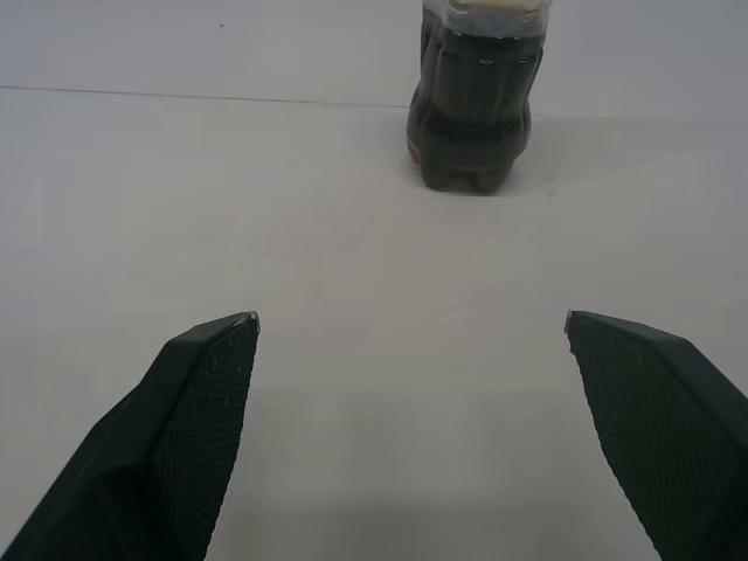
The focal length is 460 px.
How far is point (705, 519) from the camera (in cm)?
6.1
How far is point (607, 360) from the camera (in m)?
0.086
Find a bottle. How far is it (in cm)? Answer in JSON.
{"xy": [473, 111], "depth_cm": 19.0}
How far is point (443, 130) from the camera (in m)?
0.200
